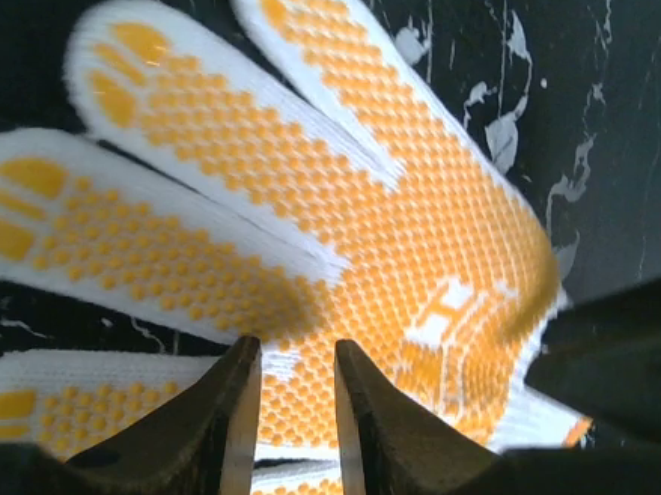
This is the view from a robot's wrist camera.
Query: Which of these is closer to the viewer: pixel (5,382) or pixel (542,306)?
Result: Looks like pixel (5,382).
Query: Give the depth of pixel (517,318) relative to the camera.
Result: Depth: 0.201m.
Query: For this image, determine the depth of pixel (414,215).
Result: 0.164m or so.
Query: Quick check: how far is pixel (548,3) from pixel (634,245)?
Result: Just about 0.116m.
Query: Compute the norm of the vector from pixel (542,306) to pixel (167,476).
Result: They're about 0.175m apart.
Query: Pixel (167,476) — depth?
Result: Somewhere near 0.061m.
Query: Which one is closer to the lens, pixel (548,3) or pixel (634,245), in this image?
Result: Pixel (548,3) is closer to the camera.
